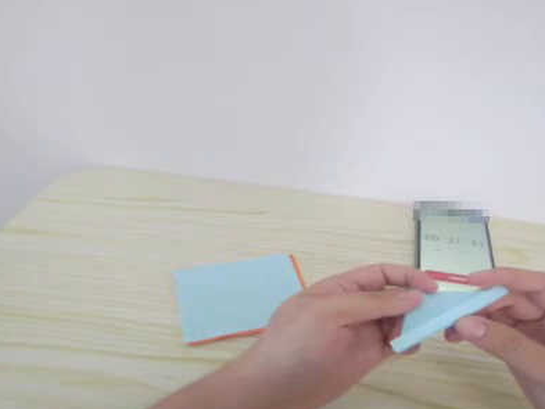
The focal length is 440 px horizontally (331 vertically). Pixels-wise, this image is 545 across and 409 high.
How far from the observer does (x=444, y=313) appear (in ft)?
0.824

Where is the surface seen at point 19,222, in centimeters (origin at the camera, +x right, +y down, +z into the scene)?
(-22.5, 2.3, 43.3)

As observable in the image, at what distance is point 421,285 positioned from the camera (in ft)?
0.911

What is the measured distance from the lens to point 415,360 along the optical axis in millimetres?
318

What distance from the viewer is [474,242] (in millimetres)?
413

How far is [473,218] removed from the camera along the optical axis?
43.3cm

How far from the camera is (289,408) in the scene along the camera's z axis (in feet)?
0.776

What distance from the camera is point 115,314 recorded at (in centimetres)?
35.5

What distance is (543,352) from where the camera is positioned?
0.716 feet

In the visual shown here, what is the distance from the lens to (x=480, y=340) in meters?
0.234
